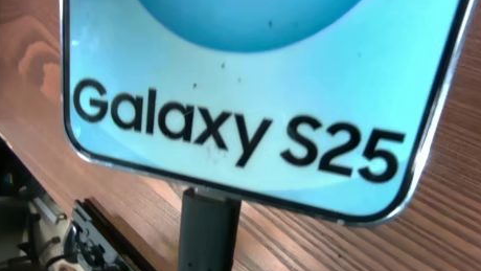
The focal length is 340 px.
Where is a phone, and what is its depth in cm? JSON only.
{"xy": [259, 95], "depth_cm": 5.7}
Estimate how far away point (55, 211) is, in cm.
228.5
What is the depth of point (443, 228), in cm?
20.6
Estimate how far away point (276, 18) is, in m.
0.053
